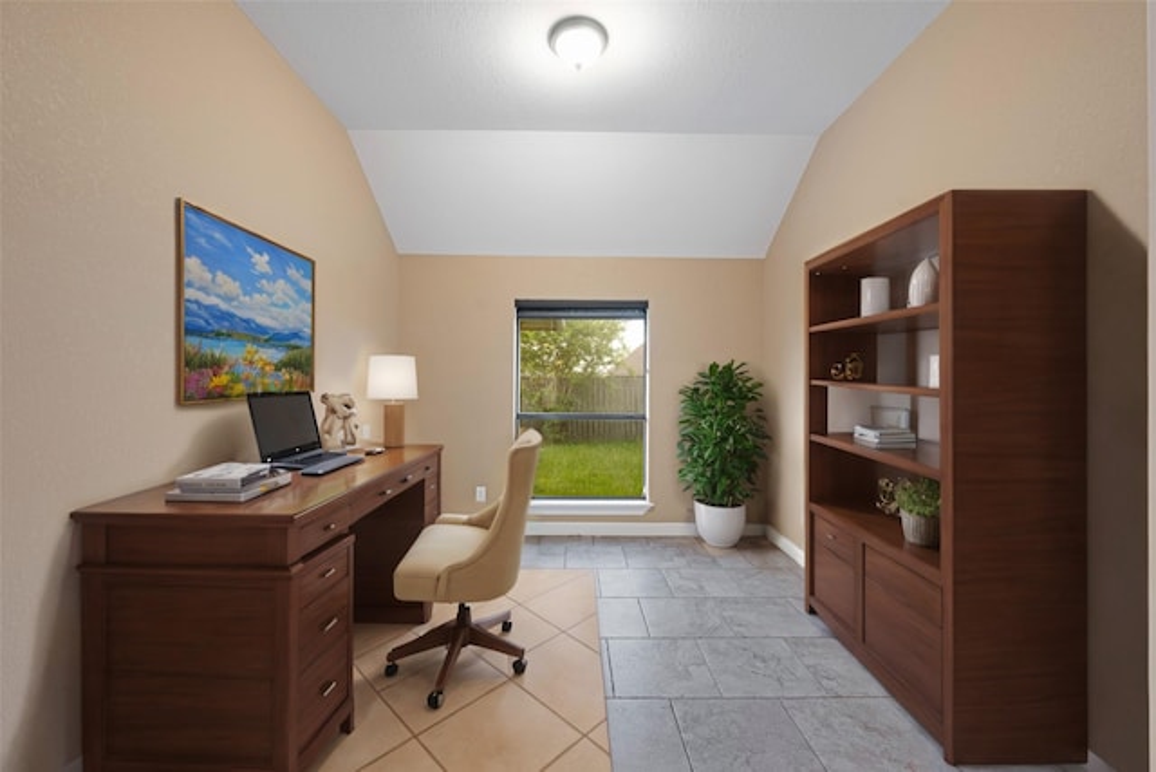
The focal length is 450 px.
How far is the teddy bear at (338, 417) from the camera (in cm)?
250.2
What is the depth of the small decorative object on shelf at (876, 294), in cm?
216.2
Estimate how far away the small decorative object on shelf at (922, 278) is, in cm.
179.1
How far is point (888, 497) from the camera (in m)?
2.30
